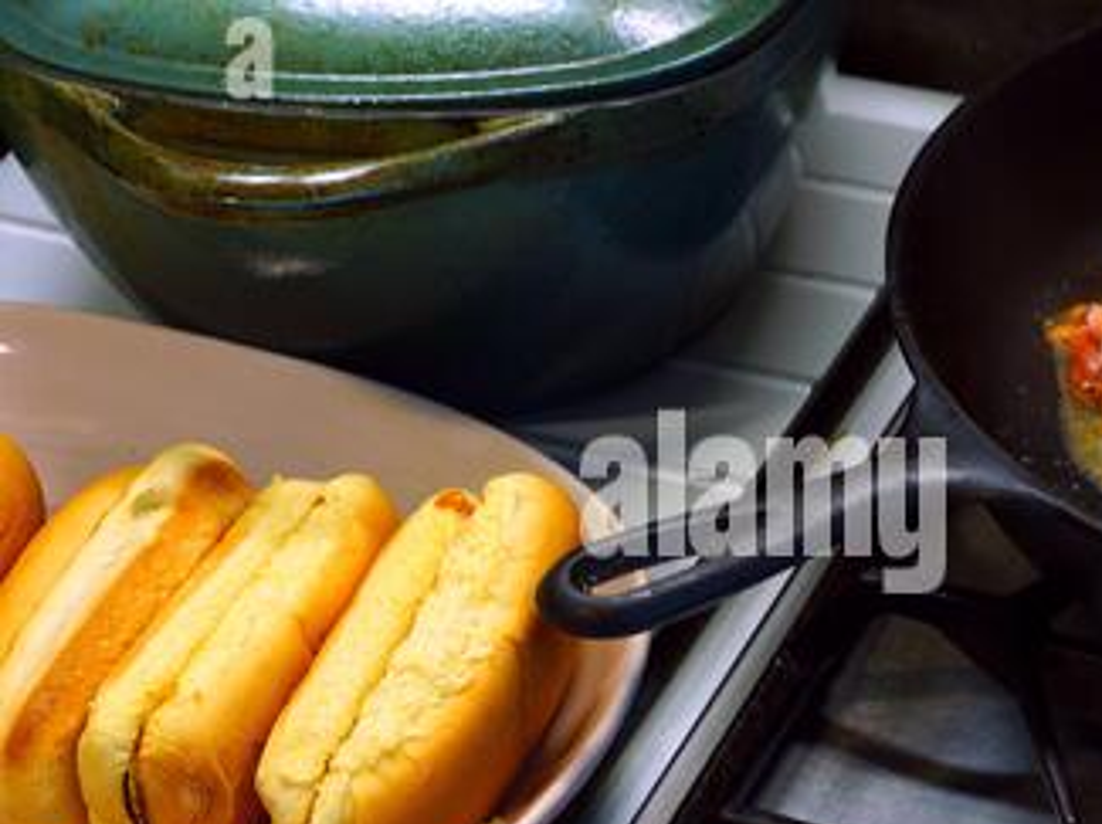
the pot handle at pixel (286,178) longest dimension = 16cm
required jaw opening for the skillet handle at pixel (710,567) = 3cm
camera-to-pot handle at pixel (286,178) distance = 113cm
